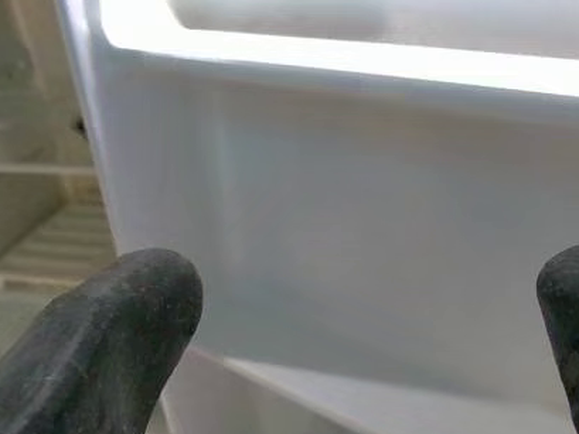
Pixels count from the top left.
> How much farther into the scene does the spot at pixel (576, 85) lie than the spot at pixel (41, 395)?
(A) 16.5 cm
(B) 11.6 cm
(B) 11.6 cm
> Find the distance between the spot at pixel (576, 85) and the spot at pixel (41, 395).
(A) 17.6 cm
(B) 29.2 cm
(A) 17.6 cm
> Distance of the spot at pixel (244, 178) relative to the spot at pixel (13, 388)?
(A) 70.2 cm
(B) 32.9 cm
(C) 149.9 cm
(B) 32.9 cm
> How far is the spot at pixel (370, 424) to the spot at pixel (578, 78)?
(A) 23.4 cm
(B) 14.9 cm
(A) 23.4 cm
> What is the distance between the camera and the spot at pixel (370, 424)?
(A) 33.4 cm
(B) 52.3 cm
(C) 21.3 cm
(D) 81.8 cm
(A) 33.4 cm
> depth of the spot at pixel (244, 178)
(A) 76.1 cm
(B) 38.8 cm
(B) 38.8 cm
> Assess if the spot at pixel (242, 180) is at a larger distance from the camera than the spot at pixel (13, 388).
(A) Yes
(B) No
(A) Yes
